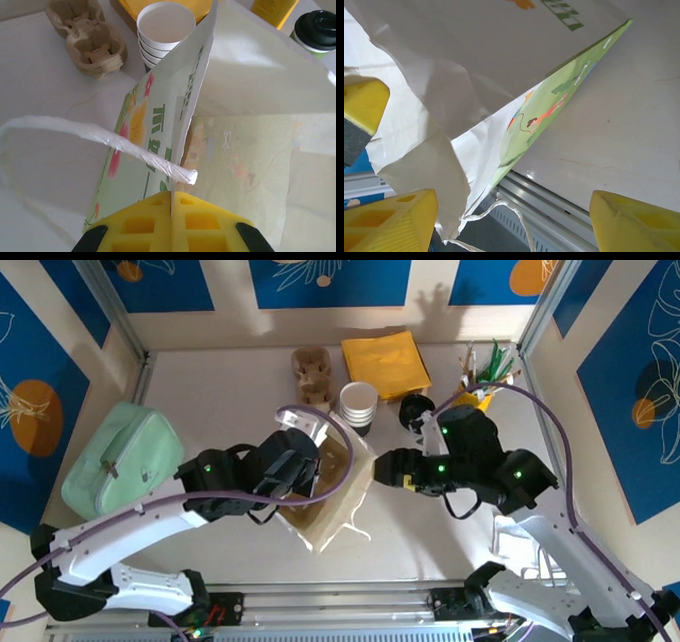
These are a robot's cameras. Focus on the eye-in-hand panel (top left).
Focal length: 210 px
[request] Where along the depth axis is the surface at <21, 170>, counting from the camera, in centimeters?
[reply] Maybe 36.7cm.
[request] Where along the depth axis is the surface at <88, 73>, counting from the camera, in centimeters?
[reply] Maybe 39.8cm.
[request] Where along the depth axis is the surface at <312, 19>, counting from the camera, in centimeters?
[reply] Maybe 37.5cm.
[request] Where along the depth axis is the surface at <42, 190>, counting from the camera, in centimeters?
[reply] Maybe 35.5cm.
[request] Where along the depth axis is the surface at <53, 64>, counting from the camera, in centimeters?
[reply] Maybe 45.7cm.
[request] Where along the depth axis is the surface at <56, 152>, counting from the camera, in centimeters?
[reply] Maybe 38.2cm.
